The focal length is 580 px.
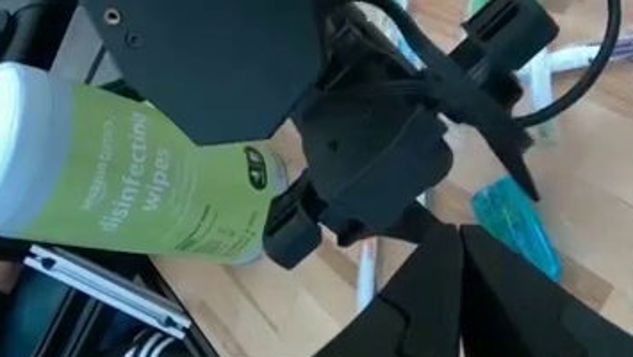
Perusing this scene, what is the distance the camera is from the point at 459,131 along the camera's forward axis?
393 millimetres

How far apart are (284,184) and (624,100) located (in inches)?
10.95

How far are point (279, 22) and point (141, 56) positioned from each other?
1.72 inches

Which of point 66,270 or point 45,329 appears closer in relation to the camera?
point 66,270

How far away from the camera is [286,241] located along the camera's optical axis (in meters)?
0.30

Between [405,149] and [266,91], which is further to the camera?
[405,149]

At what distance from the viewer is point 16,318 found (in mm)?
1082

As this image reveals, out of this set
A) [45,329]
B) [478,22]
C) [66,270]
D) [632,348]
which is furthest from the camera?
[45,329]

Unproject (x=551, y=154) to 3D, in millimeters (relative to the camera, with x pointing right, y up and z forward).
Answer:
(146, 15, 341)

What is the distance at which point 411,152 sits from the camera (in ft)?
0.73

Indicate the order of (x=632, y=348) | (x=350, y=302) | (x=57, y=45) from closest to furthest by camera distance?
(x=632, y=348) → (x=350, y=302) → (x=57, y=45)

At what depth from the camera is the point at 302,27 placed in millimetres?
179

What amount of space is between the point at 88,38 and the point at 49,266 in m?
0.39

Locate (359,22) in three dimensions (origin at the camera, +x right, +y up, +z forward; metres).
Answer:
(0.020, 0.071, 0.261)

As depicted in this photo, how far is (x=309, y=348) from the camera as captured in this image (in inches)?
17.61

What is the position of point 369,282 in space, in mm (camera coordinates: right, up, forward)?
(39, -73, 412)

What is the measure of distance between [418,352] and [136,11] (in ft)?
0.50

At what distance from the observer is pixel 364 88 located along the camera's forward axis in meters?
0.23

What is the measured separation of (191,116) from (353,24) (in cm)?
9.5

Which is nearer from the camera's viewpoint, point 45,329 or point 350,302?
point 350,302

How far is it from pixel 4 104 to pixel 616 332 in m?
0.38

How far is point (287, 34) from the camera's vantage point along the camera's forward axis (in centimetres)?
18.0

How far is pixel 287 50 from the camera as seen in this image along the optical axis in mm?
182
